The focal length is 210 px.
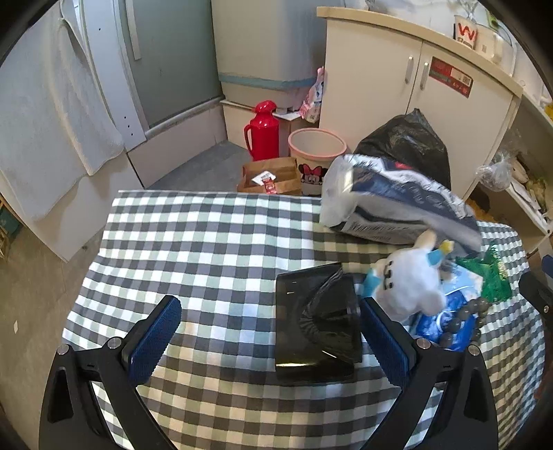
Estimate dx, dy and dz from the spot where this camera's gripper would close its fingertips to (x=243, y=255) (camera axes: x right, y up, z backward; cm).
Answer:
(-1.9, 2.1, -3.4)

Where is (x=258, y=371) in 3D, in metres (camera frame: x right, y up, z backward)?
(-0.006, -0.086, -0.118)

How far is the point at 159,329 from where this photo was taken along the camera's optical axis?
8.3 centimetres

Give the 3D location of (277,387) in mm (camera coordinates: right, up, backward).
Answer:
(6, -95, -111)

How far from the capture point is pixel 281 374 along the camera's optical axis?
0.318 feet

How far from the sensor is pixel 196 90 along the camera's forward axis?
2.869 feet

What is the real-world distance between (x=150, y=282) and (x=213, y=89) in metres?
1.170

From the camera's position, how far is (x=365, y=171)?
102 mm

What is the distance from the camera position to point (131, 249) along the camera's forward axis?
17.0 cm

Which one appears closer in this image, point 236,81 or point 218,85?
point 236,81

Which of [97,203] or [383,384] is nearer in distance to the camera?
[383,384]

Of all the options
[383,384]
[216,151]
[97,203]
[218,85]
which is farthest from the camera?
[216,151]

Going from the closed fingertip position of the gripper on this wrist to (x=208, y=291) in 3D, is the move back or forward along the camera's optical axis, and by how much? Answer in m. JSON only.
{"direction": "forward", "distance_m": 0.019}

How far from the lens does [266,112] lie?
0.726 meters

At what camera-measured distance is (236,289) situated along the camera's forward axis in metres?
0.151

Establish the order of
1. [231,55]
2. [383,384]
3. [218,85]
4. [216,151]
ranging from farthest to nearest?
[216,151]
[218,85]
[231,55]
[383,384]

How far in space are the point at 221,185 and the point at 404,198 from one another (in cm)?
96.6

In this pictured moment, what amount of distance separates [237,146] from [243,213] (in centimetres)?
113.2

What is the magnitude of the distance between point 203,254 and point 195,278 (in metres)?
0.021

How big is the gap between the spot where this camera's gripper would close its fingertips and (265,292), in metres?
0.019

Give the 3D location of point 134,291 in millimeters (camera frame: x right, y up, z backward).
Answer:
(-112, -45, -149)

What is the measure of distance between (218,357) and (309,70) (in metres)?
0.973

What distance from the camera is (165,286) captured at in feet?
0.497

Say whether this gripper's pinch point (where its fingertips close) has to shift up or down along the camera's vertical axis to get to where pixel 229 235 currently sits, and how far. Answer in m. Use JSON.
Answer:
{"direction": "up", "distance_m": 0.037}

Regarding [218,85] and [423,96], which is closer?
[423,96]

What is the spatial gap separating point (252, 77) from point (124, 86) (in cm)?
57.5

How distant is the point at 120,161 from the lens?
0.775 m
